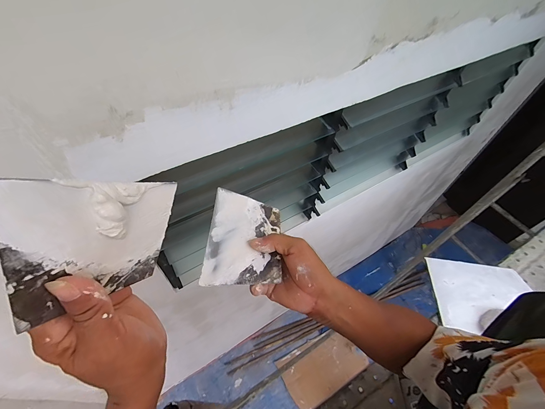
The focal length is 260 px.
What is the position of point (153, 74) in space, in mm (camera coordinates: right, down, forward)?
(-184, -201, 401)

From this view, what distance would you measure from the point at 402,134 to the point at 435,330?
111.5cm

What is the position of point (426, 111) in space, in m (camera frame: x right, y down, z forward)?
(0.680, -0.413, 1.149)

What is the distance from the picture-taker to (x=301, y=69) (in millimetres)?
537

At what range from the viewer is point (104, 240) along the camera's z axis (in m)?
0.204

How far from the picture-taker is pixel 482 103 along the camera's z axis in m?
1.562

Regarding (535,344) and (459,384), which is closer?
(535,344)

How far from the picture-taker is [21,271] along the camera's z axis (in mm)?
154

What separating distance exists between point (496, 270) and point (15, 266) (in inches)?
45.93

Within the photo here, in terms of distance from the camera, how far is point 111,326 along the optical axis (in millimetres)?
186

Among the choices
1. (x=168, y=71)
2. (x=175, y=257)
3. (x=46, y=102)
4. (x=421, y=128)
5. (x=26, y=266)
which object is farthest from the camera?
(x=421, y=128)

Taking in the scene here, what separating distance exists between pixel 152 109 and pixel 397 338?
0.503 m

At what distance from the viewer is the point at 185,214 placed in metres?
0.633

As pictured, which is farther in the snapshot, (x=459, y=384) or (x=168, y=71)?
(x=168, y=71)

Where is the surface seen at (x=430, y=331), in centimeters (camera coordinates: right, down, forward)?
(22.8, 18.4, 37.5)

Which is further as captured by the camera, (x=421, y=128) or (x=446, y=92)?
(x=421, y=128)

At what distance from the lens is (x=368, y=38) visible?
0.582m

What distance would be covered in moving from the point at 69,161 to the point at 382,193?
205.4 cm

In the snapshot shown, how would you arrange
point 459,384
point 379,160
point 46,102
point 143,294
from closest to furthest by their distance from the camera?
point 459,384
point 46,102
point 143,294
point 379,160

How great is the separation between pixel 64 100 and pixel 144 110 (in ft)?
0.333

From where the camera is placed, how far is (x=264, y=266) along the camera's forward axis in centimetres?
31.6

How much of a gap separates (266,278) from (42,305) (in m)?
0.197

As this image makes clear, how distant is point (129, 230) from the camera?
224 millimetres
